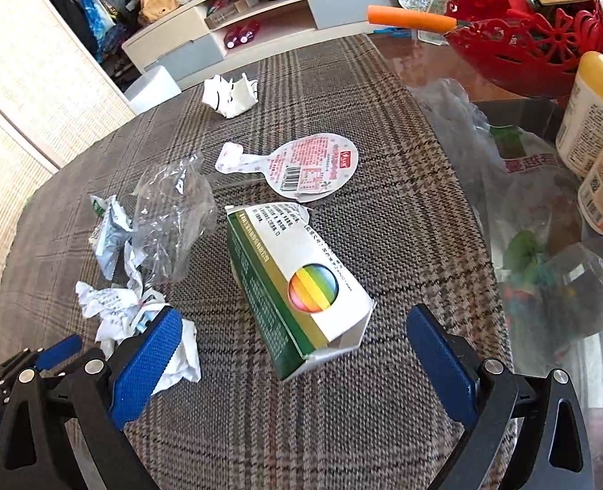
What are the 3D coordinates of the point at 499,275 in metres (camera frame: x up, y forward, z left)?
(-0.031, 0.213, -0.185)

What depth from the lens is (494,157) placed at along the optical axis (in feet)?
0.905

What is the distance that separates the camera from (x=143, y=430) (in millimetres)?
157

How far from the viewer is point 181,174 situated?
0.223 metres

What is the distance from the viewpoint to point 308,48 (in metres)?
0.330

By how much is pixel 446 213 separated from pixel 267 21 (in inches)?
66.26

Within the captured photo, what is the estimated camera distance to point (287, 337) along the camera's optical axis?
0.110 meters

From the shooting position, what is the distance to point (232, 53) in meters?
1.165

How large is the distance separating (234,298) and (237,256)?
0.163 ft

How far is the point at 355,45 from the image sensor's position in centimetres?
29.8

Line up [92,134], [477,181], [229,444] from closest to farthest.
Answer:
[229,444]
[477,181]
[92,134]

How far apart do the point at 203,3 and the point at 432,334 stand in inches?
61.64

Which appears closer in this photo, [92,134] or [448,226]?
[448,226]

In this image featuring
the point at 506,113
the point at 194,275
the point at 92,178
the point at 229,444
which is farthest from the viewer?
the point at 92,178

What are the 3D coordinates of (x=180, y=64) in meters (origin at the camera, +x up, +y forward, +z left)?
(0.964, 1.166, 0.643)

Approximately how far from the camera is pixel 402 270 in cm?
16.1

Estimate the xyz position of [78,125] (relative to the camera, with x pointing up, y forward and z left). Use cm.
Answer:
(43.0, 71.1, 82.3)

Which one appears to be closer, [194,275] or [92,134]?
[194,275]

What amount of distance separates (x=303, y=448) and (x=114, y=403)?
0.118 m

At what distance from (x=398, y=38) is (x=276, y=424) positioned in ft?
4.787

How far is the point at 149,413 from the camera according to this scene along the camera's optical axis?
0.164m

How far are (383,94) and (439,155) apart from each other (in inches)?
3.88

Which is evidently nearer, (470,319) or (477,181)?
(470,319)
